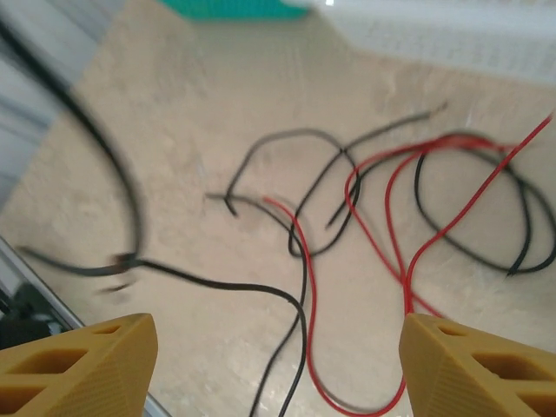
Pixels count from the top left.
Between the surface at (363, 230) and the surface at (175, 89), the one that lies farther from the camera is the surface at (175, 89).
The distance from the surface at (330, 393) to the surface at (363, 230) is 12.8 centimeters.
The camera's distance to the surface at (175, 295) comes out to 34.3 centimeters.
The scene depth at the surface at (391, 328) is 25.1 centimeters.
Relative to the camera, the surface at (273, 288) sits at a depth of 30.0 centimeters.
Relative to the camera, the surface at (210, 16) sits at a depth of 42.4 centimeters.
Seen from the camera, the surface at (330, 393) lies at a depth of 25.6 centimeters.
